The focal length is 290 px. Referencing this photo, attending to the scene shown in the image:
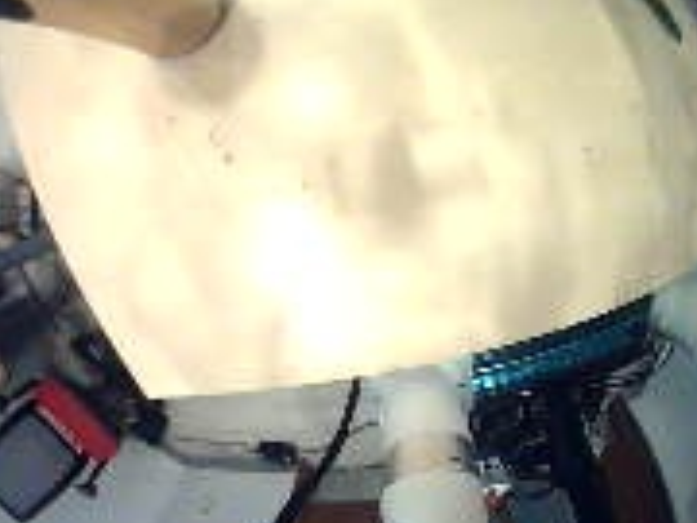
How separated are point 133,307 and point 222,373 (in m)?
0.152

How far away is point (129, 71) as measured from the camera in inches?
8.50

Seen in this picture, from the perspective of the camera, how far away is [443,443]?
0.787 feet

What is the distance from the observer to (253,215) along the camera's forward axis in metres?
0.268

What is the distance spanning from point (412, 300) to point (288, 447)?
140.2 cm

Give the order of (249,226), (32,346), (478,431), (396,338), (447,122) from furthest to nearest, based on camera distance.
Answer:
1. (32,346)
2. (478,431)
3. (396,338)
4. (249,226)
5. (447,122)

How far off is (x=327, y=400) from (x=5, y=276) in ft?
6.912

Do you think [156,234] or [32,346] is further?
[32,346]

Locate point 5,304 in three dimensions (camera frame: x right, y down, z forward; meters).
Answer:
(-1.985, 0.206, 0.904)

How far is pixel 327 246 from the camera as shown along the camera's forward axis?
0.910 feet

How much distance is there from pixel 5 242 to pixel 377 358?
1917 mm

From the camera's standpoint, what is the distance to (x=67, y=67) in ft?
0.665

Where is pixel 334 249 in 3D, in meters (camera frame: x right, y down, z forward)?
(-0.012, -0.011, 0.278)

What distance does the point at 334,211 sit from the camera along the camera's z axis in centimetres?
26.7

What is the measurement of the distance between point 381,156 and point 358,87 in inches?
2.46

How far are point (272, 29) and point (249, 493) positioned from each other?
179.2 centimetres

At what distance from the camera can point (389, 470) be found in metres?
0.240

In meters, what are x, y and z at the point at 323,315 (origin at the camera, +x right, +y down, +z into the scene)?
(-0.025, 0.056, 0.301)

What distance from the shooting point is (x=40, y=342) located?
3.451 feet

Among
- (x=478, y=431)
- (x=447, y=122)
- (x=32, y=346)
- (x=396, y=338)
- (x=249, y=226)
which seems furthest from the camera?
(x=32, y=346)

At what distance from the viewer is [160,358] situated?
33.2 cm

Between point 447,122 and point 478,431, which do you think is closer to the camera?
point 447,122

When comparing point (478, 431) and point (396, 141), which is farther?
point (478, 431)
